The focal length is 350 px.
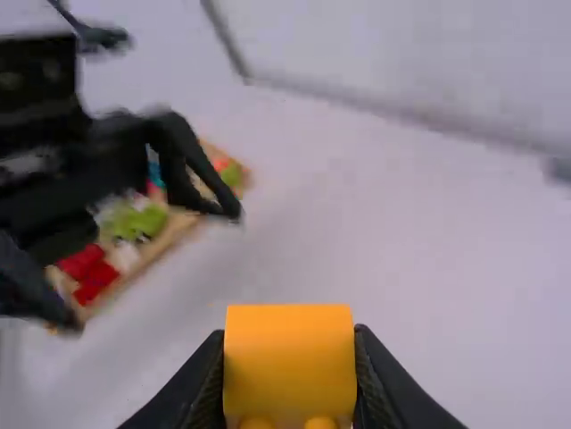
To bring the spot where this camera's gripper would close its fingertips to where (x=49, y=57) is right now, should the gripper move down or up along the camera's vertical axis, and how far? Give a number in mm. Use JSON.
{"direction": "up", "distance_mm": 108}

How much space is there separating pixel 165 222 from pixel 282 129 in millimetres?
255

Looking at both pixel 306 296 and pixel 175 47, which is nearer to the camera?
pixel 306 296

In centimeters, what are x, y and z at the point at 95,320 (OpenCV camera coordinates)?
(-26.2, 13.9, 47.7)

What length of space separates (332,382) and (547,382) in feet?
0.828

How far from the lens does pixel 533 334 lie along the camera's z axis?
0.885 feet

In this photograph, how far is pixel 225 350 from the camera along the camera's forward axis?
84mm

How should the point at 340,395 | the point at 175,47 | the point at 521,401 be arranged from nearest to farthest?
the point at 340,395
the point at 521,401
the point at 175,47

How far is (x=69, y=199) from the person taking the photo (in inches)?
7.96

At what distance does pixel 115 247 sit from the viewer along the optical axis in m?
0.540

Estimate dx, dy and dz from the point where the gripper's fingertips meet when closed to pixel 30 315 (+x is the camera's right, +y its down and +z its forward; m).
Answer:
(-0.114, 0.008, 0.059)

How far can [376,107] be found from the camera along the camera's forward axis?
579 mm

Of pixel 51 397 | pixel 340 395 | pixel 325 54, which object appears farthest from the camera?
pixel 325 54

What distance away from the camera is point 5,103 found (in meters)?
0.158

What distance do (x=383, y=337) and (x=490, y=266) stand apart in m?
0.118

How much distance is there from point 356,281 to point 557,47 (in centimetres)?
28.8

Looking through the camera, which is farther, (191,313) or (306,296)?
(191,313)

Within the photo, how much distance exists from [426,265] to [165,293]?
32.2 cm

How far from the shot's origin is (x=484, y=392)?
25.7 cm

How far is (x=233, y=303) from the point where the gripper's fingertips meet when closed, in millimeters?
323

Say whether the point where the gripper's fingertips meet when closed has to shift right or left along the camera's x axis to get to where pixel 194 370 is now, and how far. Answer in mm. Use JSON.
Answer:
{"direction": "left", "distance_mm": 19}

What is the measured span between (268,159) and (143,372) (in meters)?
0.349

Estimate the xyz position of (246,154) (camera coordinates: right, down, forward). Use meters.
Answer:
(-0.069, -0.112, 0.608)

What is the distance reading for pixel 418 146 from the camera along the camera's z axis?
18.03 inches

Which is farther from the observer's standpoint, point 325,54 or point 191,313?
point 325,54

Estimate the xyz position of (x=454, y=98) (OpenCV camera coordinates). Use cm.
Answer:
(21.6, -15.4, 44.7)

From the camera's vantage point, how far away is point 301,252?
1.365 ft
